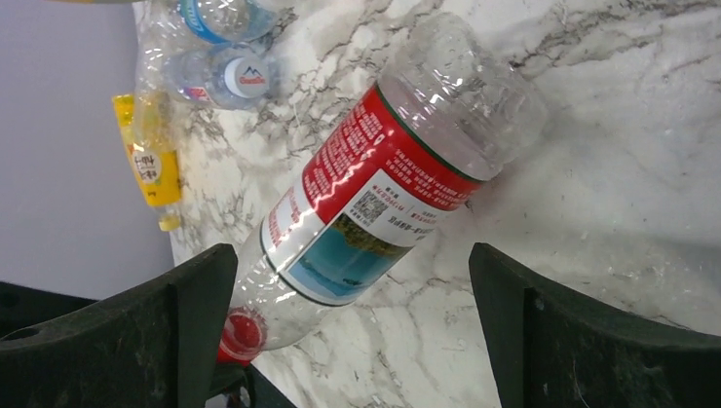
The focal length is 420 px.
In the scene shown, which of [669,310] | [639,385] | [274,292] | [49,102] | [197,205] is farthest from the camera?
[49,102]

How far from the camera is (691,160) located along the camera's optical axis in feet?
0.456

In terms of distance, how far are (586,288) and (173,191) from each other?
627 millimetres

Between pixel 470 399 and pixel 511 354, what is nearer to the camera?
pixel 511 354

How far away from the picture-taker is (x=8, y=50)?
66.6cm

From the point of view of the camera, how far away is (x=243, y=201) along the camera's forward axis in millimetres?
472

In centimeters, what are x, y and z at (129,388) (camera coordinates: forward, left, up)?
(8.4, 4.6, -3.6)

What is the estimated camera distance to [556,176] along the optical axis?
178 mm

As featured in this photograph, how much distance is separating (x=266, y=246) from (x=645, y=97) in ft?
0.537

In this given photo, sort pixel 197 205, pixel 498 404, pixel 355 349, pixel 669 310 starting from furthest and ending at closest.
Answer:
pixel 197 205 > pixel 355 349 > pixel 498 404 > pixel 669 310

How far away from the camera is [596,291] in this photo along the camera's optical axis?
0.173 m

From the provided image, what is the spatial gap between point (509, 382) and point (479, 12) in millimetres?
161

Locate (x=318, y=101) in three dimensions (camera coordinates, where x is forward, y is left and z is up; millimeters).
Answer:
(316, 32, 77)

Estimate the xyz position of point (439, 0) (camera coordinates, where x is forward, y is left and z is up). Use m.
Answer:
(0.210, -0.040, 0.103)

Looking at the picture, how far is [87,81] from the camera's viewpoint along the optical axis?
73.1 centimetres

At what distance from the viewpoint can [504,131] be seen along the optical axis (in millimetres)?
155

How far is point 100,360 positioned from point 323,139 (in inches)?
10.08

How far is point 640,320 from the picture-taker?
0.265 ft

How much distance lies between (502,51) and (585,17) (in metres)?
0.037

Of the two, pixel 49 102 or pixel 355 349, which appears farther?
pixel 49 102

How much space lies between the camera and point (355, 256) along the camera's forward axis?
0.585 ft

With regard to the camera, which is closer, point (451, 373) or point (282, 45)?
point (451, 373)

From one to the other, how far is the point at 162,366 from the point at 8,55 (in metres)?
0.811
